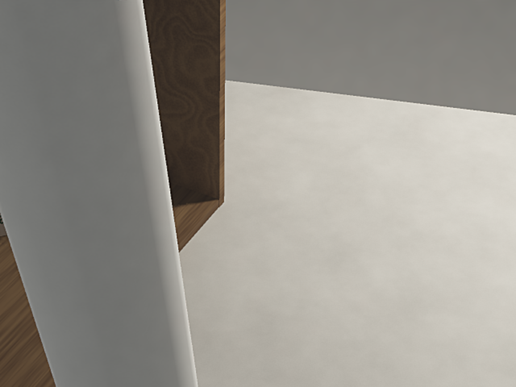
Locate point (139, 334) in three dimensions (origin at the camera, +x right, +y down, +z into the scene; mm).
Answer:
(-38, 46, 372)

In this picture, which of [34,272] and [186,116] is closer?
[34,272]

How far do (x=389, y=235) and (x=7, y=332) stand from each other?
355mm

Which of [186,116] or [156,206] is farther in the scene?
[186,116]

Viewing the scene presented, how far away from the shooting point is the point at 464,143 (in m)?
1.168

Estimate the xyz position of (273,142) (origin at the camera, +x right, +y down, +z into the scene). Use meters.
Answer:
(0.016, -0.052, 1.161)

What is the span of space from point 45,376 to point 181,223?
21.3 centimetres

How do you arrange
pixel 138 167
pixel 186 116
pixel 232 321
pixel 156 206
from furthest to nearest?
pixel 186 116, pixel 232 321, pixel 156 206, pixel 138 167

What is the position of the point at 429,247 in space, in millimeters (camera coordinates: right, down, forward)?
(156, 49, 1038)

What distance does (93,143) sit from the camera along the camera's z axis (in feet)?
0.990

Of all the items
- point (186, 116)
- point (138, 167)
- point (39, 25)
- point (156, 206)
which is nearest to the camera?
point (39, 25)

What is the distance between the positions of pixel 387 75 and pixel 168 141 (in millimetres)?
1567

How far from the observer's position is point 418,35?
2.706 metres

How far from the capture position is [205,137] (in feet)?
3.394

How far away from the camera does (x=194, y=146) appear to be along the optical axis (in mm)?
1047

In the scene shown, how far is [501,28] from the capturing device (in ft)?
8.996

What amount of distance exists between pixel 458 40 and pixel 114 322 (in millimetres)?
2421

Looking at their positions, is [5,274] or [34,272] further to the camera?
[5,274]

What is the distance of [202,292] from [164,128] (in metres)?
0.165

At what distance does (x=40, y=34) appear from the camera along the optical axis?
27.1 centimetres

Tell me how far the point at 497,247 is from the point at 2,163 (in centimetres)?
78.6

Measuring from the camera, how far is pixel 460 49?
8.731ft

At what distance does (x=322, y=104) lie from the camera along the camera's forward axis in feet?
3.995
